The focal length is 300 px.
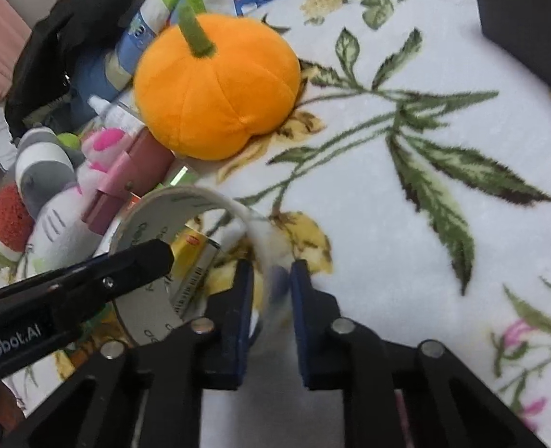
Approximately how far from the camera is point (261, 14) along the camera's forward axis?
0.394 meters

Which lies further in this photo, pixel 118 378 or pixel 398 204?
pixel 398 204

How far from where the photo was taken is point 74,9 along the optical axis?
39.9 centimetres

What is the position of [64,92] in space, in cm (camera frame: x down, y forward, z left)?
(-29.3, 51.0, 49.7)

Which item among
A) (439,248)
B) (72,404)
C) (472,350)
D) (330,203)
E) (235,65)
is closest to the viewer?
(72,404)

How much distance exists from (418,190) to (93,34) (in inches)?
24.89

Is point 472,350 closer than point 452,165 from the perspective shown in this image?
Yes

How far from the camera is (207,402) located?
141mm

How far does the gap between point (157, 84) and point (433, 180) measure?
20.1 cm

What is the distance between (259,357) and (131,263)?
78mm

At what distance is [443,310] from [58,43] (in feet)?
2.435

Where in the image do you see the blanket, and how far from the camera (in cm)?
[415,217], 13.5 cm

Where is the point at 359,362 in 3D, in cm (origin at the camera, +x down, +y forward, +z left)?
(3.6, 6.8, -2.2)

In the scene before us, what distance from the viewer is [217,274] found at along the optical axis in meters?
0.179

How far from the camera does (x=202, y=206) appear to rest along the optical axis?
0.150m

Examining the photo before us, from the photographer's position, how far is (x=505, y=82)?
5.38 inches

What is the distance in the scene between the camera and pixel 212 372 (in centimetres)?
7.1

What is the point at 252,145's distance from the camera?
22.6 centimetres
